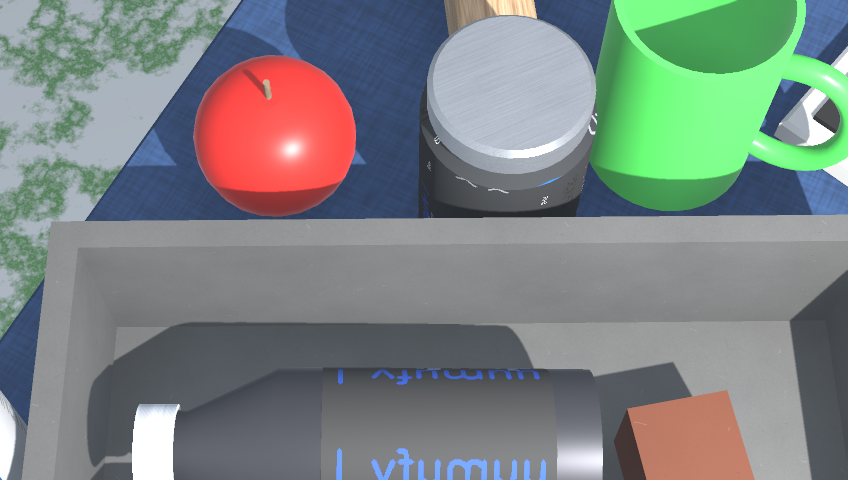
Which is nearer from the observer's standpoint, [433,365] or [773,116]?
[433,365]

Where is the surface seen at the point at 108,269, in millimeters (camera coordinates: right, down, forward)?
(-113, 11, 502)

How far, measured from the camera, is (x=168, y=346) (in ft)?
1.795

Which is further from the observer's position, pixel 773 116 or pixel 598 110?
pixel 773 116

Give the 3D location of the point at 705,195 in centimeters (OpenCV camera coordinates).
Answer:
(11.5, -1.8, 57.1)

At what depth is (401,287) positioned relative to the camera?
1.706 ft

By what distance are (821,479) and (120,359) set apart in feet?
0.890

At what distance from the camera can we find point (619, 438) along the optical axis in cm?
52.0

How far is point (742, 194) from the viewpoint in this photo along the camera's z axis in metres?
0.582

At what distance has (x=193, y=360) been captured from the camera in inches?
21.44

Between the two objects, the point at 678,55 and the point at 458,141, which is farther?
the point at 678,55

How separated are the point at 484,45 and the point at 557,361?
5.19 inches

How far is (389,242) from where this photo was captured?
0.488 m

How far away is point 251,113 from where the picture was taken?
0.530 metres

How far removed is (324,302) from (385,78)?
12.1 centimetres

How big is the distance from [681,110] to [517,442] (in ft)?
0.459

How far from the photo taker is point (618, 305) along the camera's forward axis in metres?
0.538

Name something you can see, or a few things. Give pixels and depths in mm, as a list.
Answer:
- mug [700,117]: 512 mm
